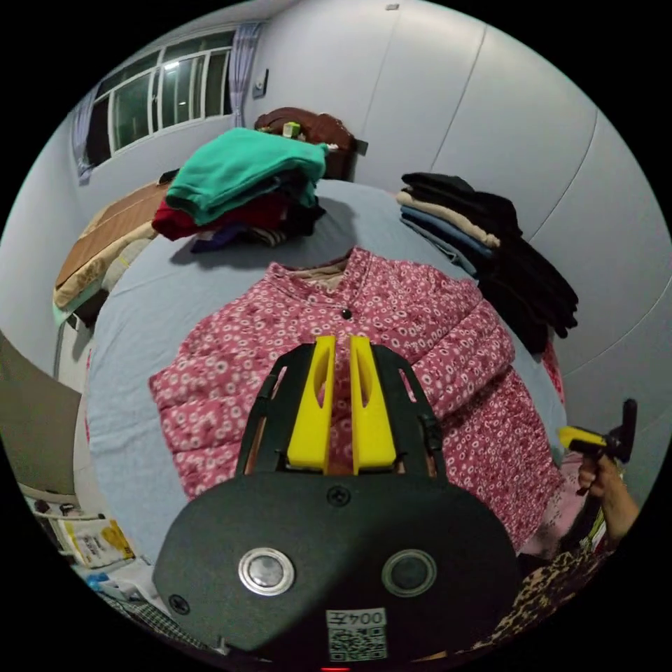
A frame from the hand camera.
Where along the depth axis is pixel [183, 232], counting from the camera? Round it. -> I'd say 33 centimeters.
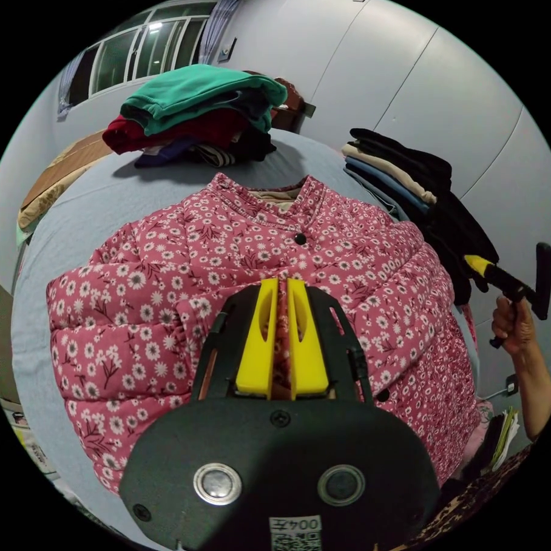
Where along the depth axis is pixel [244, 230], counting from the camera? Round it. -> I'd say 21 centimeters.
